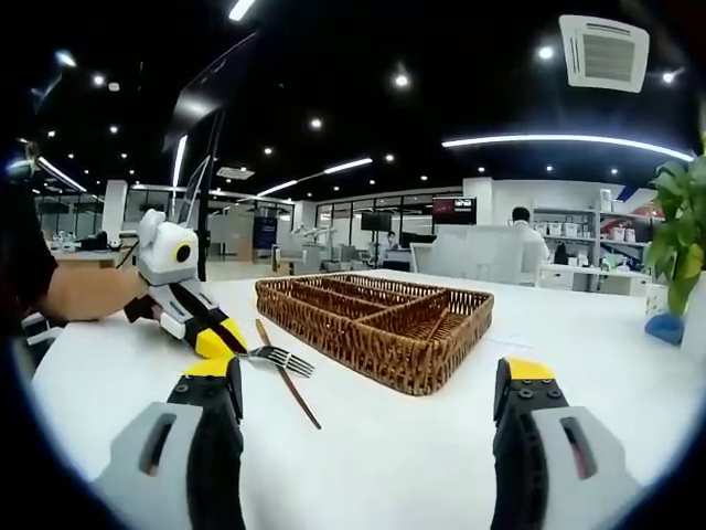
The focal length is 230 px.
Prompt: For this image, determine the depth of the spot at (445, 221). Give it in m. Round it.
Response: Around 2.98 metres

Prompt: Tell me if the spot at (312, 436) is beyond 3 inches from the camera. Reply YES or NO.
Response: YES

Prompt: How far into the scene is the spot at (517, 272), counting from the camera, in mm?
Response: Around 813 millimetres

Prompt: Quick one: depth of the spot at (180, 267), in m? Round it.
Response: Around 0.22 metres

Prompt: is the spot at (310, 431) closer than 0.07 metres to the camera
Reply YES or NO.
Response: NO

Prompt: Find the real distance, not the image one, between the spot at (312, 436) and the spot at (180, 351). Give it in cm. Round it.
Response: Around 20 centimetres

